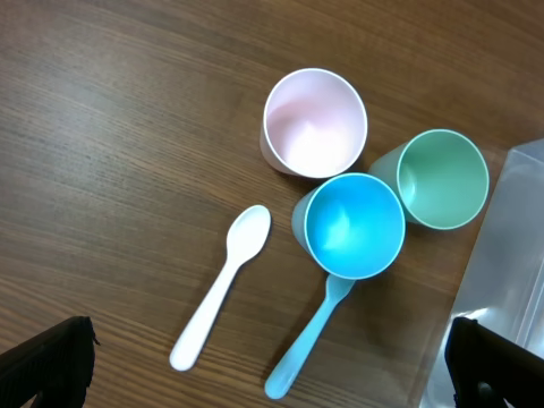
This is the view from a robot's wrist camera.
- Looking at the image, how far left or right of the fingertips is the blue fork near (305, 333)?
a) left by 3.0 cm
b) right by 3.0 cm
- b) right by 3.0 cm
- Camera view: the white spoon near (221, 288) left or right of the gripper?
a) right
b) left
- b) left
- tcp to the blue fork near (305, 333) along the approach axis, how far
a) 10.6 cm
b) 18.0 cm
- b) 18.0 cm
- How far past the fingertips, in the pointing direction, is the white spoon near (221, 288)?
a) 37.5 cm
b) 9.2 cm
c) 18.6 cm
- c) 18.6 cm
